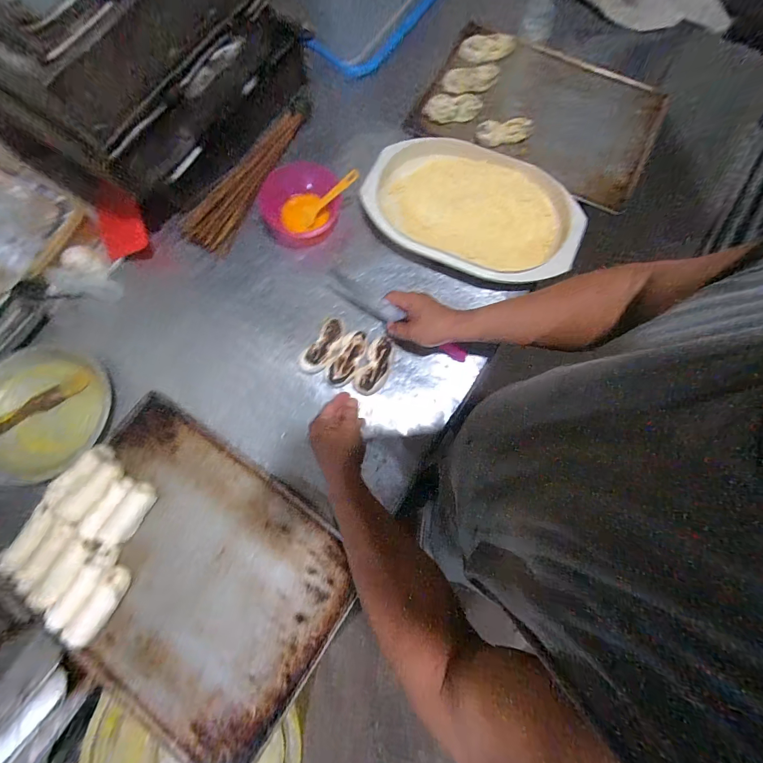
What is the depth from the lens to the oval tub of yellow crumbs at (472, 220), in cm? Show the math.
Opposite edges: (368, 173), (579, 248)
True size across the view ≈ 40.5 cm
Size in the image = √((579 − 368)² + (248 − 173)²) = 224 px
Focal length ≈ 340 px
Depth = focal length × true size / size in the image = 340 × 40.5 / 224 = 61.5 cm
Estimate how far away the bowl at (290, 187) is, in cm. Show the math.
Opposite edges: (299, 161), (299, 248)
True size across the view ≈ 16.1 cm
Size in the image = 248 − 161 = 87 px
Depth = focal length × true size / size in the image = 340 × 16.1 / 87 = 62.9 cm
